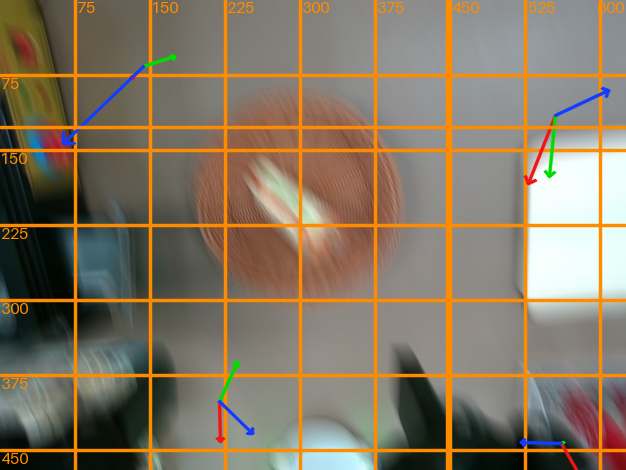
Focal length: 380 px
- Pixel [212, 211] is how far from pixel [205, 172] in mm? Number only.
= 63
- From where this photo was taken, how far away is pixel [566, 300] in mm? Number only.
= 623
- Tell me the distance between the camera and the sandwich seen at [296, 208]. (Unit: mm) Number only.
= 495
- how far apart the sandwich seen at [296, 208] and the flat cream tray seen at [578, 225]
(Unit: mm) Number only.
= 443
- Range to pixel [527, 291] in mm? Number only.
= 620
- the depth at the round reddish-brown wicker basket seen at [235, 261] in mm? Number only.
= 581
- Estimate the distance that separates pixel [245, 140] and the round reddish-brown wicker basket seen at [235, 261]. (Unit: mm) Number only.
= 180
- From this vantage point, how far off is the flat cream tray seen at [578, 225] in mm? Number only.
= 586
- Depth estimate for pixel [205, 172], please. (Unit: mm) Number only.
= 530
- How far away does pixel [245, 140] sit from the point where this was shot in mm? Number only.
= 548
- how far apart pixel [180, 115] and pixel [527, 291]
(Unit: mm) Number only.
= 613
